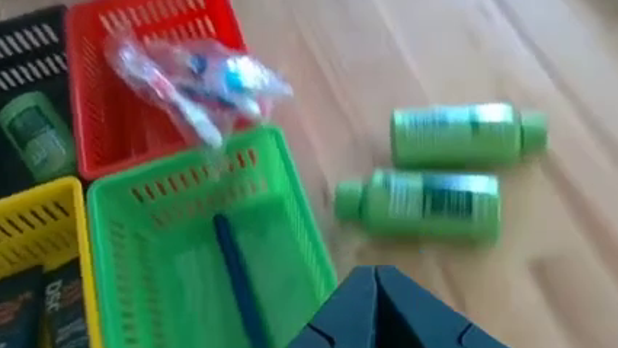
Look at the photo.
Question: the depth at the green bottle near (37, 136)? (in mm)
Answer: 333 mm

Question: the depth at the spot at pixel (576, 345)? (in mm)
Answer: 244 mm

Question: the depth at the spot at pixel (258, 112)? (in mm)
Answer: 272 mm

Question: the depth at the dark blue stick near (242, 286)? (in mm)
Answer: 278 mm

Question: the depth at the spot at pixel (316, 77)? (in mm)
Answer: 364 mm

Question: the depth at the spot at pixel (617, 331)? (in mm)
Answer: 245 mm

